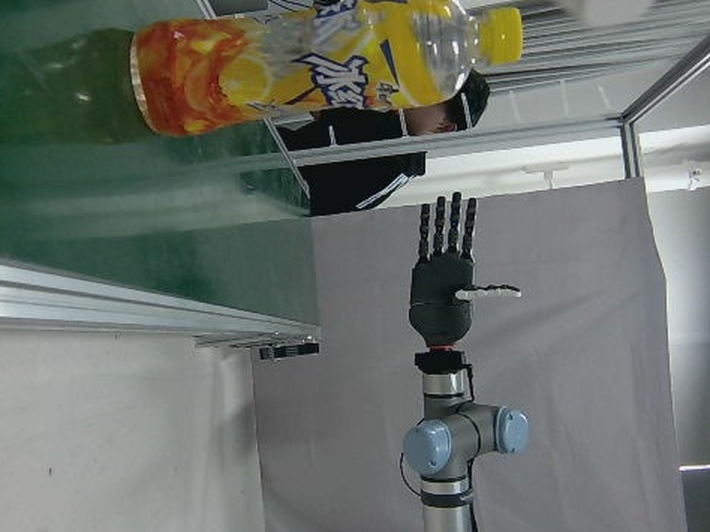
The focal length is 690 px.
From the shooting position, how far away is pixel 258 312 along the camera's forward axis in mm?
723

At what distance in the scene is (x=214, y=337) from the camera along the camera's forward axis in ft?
3.782

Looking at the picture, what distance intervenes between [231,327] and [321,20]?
29.0 centimetres

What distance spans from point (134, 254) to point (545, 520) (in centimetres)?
137.9

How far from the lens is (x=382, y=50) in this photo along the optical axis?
14.77 inches

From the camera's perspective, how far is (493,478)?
1.526 m

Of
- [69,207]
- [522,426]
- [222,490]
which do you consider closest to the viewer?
[69,207]

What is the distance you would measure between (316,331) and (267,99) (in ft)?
2.904

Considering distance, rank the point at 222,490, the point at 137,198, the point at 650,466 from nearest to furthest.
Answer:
the point at 137,198 < the point at 222,490 < the point at 650,466

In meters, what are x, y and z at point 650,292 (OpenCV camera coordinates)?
(0.652, 0.060, 1.563)

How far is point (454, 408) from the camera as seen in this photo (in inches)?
46.66

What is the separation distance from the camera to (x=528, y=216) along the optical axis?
5.220 ft

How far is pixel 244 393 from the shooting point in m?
1.484

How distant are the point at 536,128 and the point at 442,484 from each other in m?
0.892

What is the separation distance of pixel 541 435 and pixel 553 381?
0.121 m

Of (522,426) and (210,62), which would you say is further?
(522,426)

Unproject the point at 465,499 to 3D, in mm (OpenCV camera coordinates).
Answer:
(170, 362, 1074)

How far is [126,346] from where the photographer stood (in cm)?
85.6

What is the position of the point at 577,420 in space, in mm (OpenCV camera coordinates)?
(486, 338, 1533)

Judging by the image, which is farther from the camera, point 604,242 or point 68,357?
point 604,242

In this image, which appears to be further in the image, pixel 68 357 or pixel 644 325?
pixel 644 325

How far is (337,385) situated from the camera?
1.559 metres

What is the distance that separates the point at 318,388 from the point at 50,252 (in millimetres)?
1326
